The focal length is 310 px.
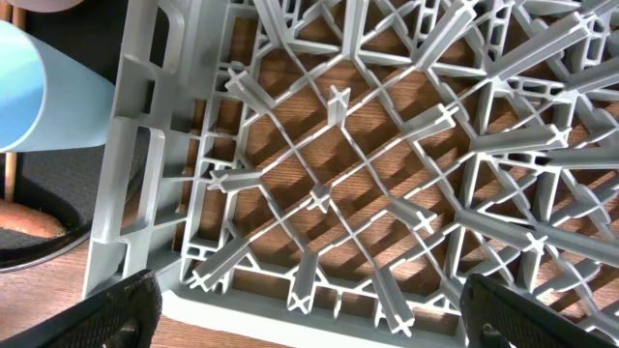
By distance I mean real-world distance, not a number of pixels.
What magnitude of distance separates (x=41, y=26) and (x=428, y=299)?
39.3 centimetres

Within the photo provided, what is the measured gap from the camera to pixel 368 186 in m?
0.25

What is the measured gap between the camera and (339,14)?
0.24 m

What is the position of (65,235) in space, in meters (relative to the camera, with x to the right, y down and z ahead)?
(-0.208, 0.054, 0.267)

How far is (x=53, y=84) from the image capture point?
18.3cm

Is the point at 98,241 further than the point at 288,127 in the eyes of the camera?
No

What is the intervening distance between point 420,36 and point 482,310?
20.3cm

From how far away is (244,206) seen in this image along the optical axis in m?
0.26

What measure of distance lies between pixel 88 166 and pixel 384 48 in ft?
0.86

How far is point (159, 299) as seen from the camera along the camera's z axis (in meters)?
0.10

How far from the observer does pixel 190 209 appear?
250 mm

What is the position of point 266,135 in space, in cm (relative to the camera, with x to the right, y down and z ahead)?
(-3.3, -3.0, 25.5)

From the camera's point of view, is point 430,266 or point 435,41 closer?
point 435,41

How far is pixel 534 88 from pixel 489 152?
0.227 feet

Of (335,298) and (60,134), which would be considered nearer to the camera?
(60,134)

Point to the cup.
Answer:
(40,92)

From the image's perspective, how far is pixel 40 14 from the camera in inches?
10.63

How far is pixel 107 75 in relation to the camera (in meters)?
0.26
